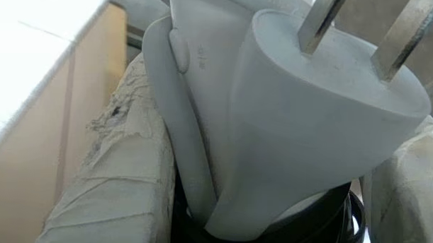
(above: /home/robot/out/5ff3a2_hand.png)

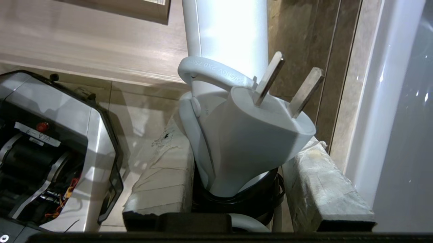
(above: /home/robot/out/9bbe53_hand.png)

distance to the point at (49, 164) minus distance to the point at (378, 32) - 9.9 in
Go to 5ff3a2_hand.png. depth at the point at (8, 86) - 44.4 in
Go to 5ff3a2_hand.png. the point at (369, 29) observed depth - 20.4 in
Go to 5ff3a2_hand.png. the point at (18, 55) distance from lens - 41.2 in
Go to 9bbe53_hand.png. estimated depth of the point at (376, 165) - 17.3 in
